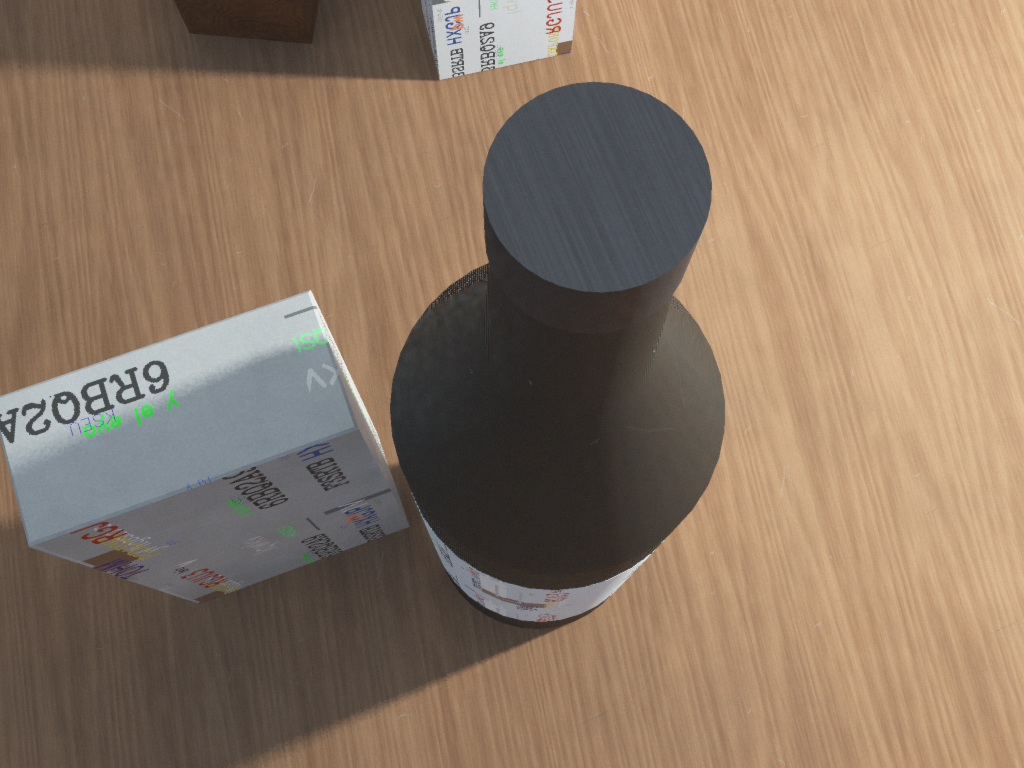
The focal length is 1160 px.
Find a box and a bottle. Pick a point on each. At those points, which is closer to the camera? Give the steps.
Box: at (203, 456), depth: about 28.2 cm
Bottle: at (565, 362), depth: about 17.9 cm
Comparison: 17.9 < 28.2
Answer: bottle
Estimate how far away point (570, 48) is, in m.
0.492
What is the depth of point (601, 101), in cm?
15.4
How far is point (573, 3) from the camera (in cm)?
46.0
